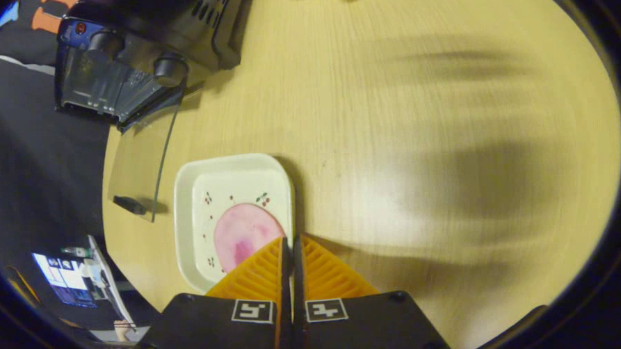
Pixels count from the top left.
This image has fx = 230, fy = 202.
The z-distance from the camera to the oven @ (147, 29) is 4.3 in.
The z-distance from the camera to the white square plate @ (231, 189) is 7.4 in.
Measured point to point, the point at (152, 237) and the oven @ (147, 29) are 13.2 in apart.
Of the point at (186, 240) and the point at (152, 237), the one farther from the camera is the point at (152, 237).
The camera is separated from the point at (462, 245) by 4.1 in.
